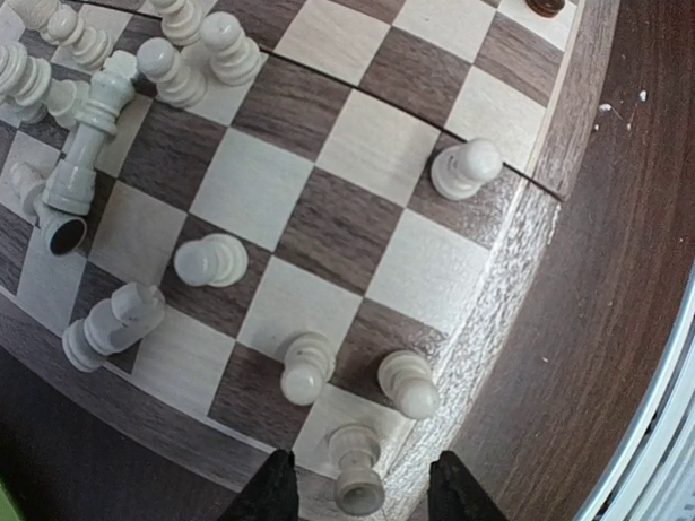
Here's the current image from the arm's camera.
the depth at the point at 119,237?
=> 11.2 cm
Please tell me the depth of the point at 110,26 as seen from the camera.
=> 10.9 cm
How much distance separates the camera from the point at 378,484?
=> 8.7 cm
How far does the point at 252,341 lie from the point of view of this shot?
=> 11.5 cm
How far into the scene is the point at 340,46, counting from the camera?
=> 11.2 cm
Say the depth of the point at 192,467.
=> 11.5 cm
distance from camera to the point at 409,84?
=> 11.4 cm
